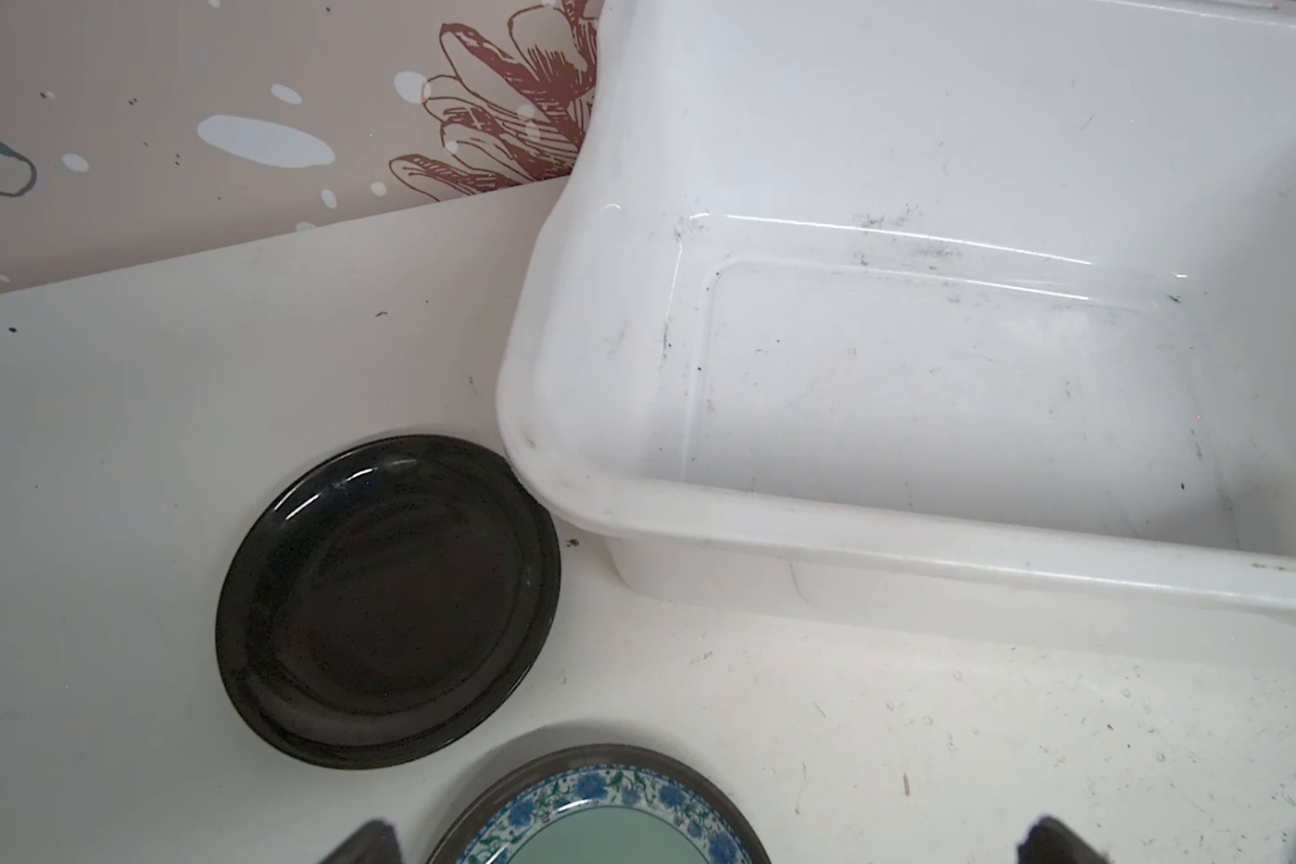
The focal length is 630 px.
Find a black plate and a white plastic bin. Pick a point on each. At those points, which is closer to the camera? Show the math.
Black plate: at (387, 607), depth ≈ 29.7 cm
White plastic bin: at (1066, 309), depth ≈ 41.5 cm
Compare the depths: 29.7 < 41.5
Closer: black plate
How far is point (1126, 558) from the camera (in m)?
0.18
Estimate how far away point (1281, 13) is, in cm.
32.1
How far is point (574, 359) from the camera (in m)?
0.20
